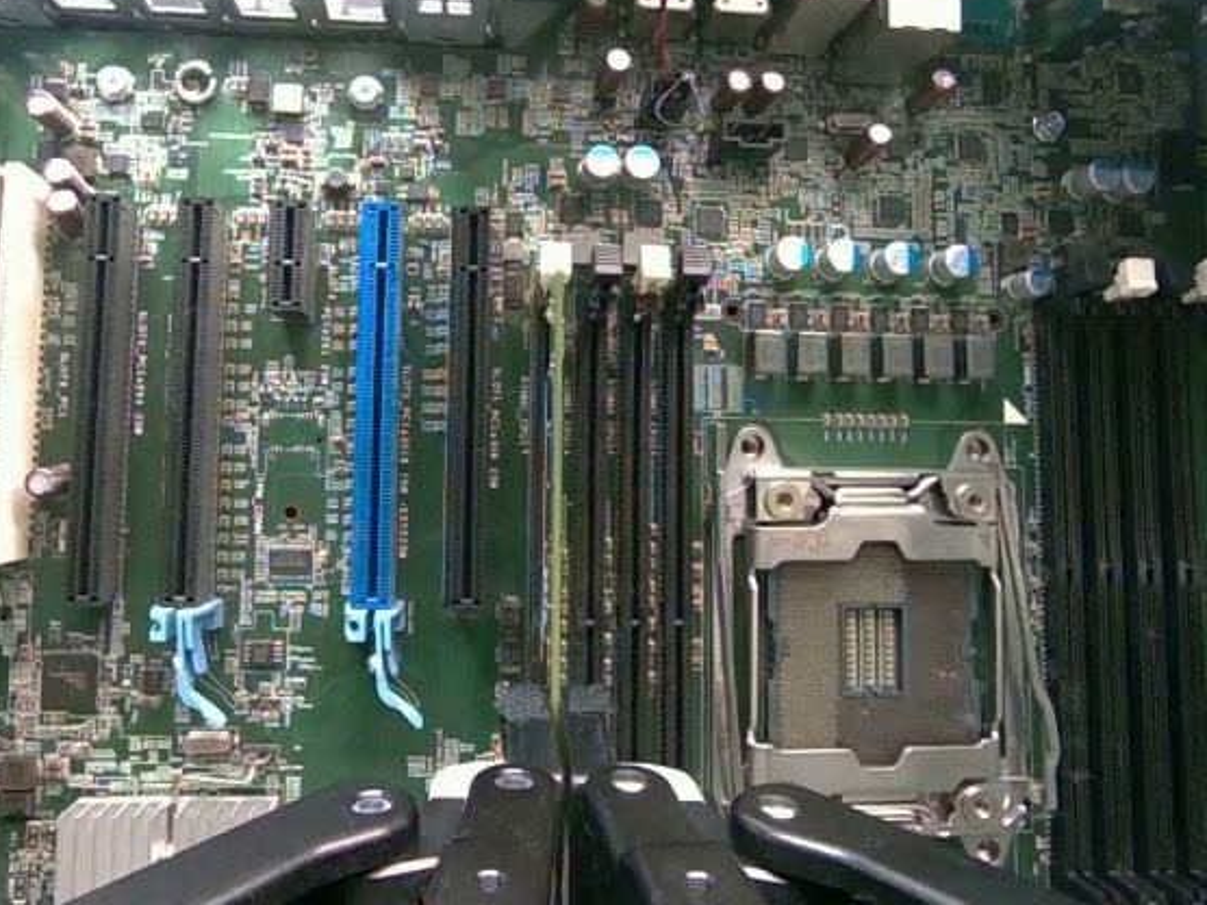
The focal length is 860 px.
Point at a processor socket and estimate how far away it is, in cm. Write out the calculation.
Position in the image: (871, 621)
Edge pixels: (714, 636), (1033, 646)
Size in the image = √((1033 - 714)² + (646 - 636)²) = 319 px
Real size ≈ 7.8 cm
Distance from the camera = focal length · real size / size in the image = 860 · 7.8 / 319 = 21.0 cm
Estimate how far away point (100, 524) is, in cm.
18.6
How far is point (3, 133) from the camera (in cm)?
19.8
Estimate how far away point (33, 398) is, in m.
0.190
